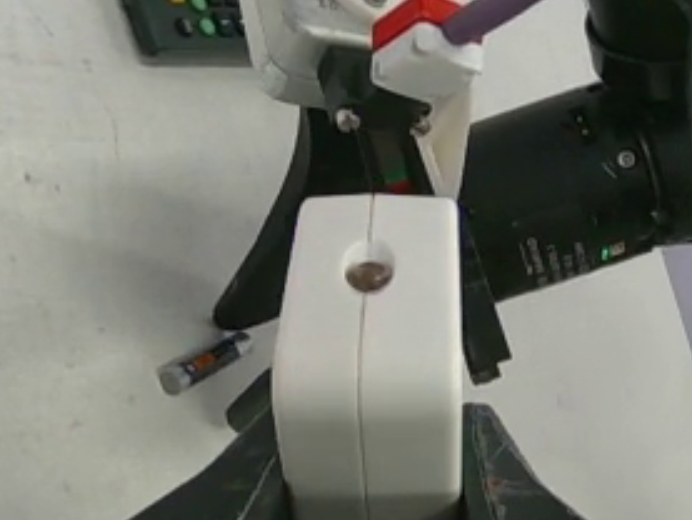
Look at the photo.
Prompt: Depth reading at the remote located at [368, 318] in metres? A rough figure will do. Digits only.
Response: 0.10

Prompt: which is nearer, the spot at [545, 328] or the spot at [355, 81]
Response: spot at [355, 81]

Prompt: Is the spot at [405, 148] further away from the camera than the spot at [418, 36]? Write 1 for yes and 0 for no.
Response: 1

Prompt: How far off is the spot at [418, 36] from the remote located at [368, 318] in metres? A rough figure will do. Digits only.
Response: 0.12

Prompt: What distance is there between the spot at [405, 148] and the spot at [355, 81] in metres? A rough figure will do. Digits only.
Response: 0.04

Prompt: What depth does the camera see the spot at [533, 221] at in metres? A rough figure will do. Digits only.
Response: 0.29

